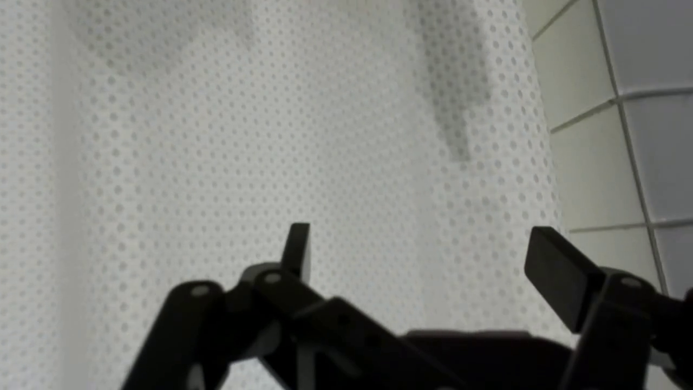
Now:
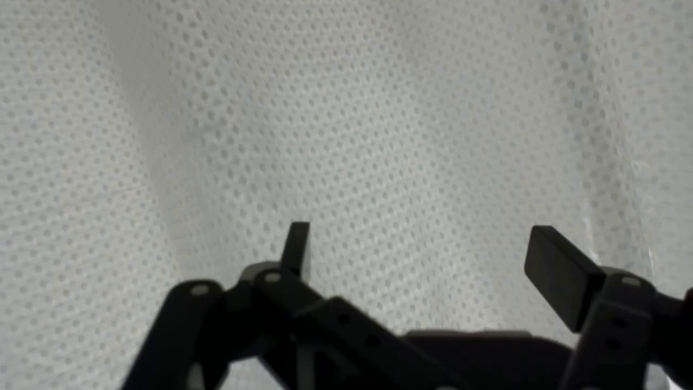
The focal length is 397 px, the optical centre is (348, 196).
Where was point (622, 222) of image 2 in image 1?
out of view
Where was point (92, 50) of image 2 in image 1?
out of view
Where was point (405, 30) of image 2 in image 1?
out of view
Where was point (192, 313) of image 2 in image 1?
on the gripper
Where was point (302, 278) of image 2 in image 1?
on the gripper
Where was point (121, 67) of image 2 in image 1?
out of view
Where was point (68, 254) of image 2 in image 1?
out of view
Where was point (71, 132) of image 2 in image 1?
out of view
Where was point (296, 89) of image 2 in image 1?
out of view
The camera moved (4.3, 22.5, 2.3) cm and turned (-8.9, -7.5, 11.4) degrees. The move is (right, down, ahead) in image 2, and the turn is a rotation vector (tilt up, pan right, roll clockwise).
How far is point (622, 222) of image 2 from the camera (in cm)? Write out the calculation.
In image 1: out of view, so can't triangulate
Depth by eye ≈ 18.5 cm
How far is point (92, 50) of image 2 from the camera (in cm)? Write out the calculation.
In image 1: out of view, so can't triangulate
Depth by eye ≈ 26.3 cm
